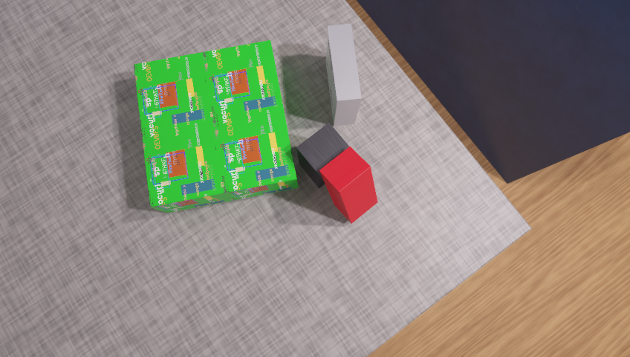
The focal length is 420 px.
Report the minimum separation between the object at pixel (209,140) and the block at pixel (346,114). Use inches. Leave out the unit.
2.5
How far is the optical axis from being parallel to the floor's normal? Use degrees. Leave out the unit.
12
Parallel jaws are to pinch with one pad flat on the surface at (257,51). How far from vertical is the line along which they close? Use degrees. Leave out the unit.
0
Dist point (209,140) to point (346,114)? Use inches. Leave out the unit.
7.0
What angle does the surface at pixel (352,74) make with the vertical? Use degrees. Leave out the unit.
90
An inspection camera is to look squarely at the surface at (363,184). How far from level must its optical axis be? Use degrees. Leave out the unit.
20
